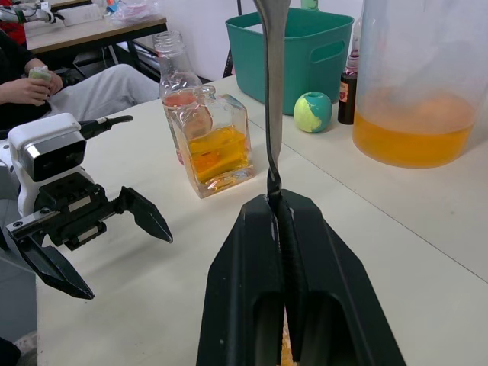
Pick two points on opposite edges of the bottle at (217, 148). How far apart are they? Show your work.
Actual size ≈ 13.8 cm
Endpoints: (200, 87), (229, 187)
Size in pixels = sqrt((229 - 200)^2 + (187 - 87)^2) = 104 px
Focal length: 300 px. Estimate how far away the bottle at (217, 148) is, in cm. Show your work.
Depth = focal length * actual size / size in pixels = 300 * 13.8 / 104 = 39.8 cm
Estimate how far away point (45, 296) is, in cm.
31.2
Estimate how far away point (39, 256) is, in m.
0.216
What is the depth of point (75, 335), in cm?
27.7
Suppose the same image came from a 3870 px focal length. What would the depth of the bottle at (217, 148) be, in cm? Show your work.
Depth = focal length * actual size / size in pixels = 3870 * 13.8 / 104 = 513.5 cm
